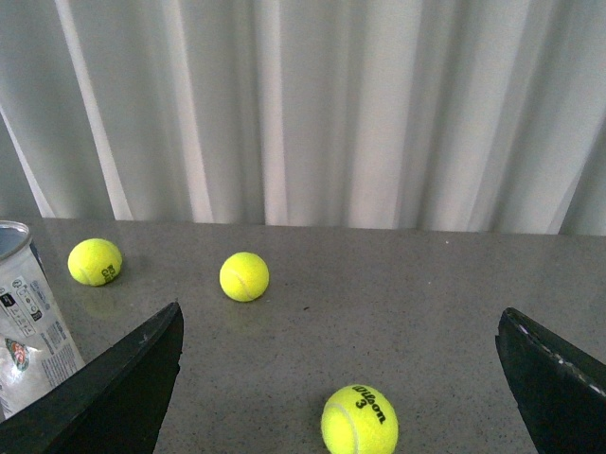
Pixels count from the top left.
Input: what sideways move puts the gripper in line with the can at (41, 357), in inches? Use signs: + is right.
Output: -8.2
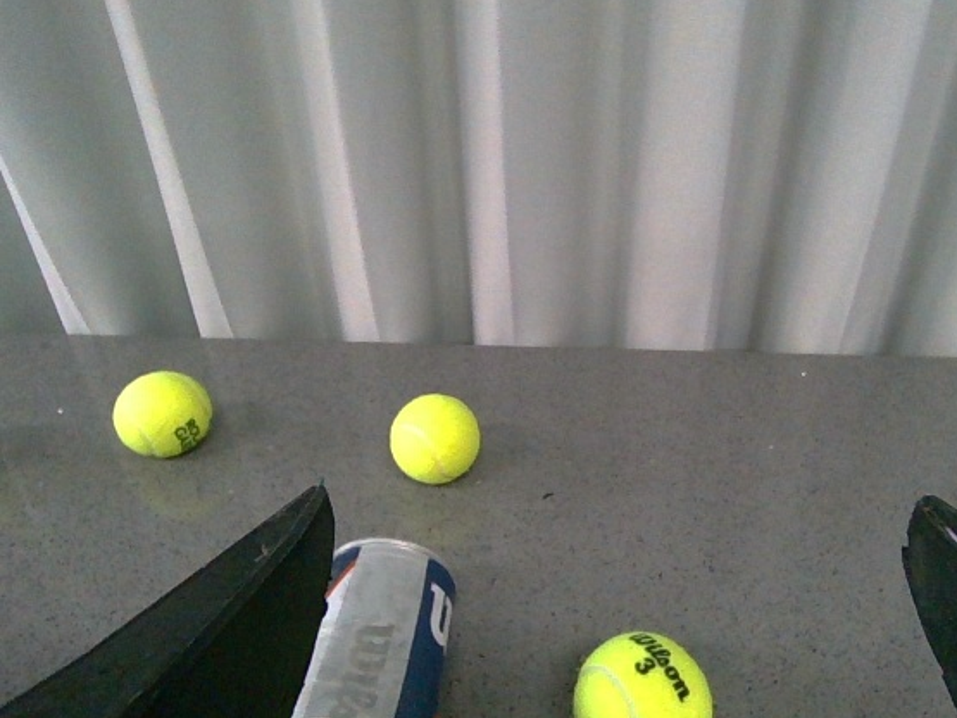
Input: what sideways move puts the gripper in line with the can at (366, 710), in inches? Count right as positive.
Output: -3.5
